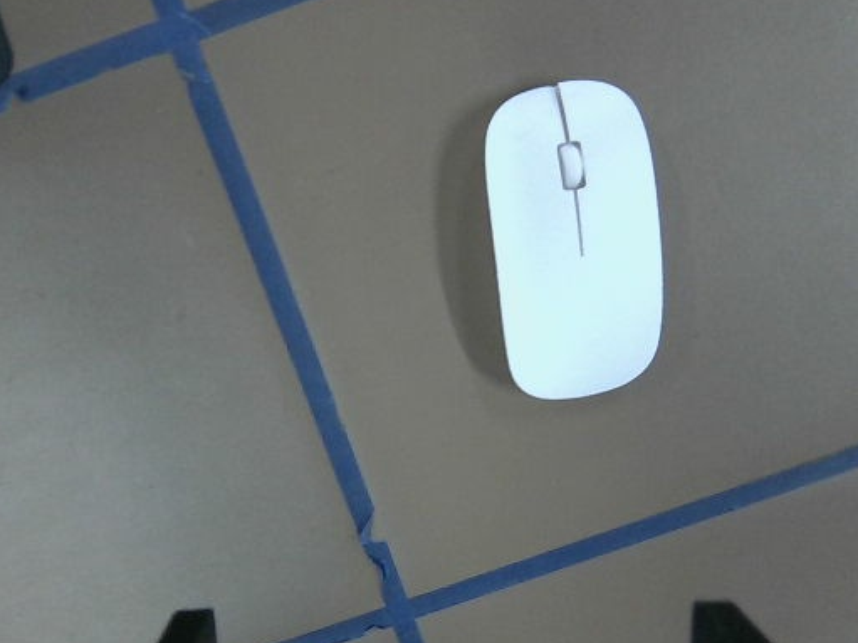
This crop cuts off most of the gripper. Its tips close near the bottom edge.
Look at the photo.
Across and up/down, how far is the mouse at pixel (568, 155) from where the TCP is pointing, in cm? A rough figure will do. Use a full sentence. To face the mouse head-on, the hand should translate 5 centimeters to the right and 11 centimeters up.
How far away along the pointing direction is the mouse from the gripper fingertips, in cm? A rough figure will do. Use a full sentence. The forward offset of the mouse from the gripper's fingertips along the tool axis is 11 centimeters.
